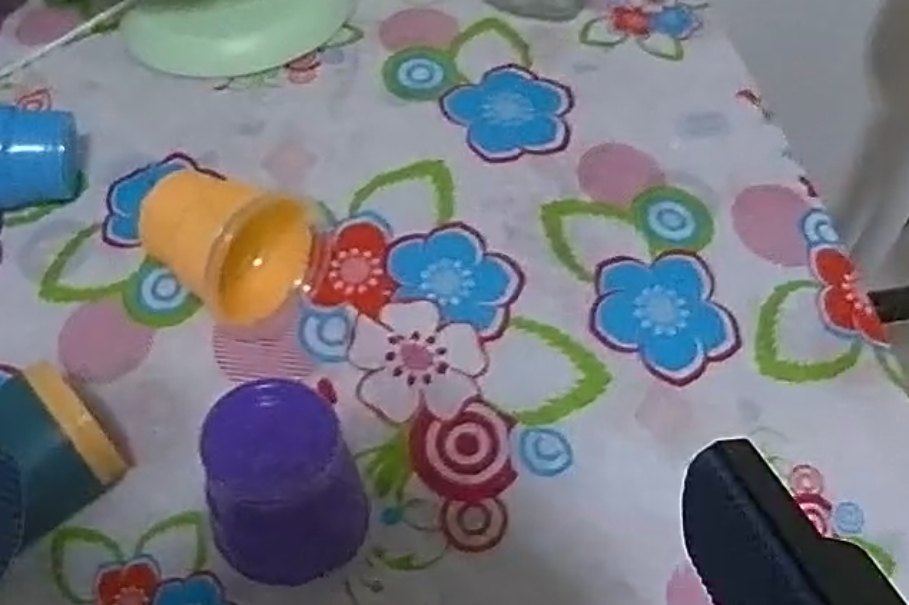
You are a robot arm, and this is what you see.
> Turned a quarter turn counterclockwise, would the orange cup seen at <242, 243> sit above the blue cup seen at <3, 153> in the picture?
yes
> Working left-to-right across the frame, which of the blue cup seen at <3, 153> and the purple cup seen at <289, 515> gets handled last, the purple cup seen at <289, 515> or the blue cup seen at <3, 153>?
the purple cup
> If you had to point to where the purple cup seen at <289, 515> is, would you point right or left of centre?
left
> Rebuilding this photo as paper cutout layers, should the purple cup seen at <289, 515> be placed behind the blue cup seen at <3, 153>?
no
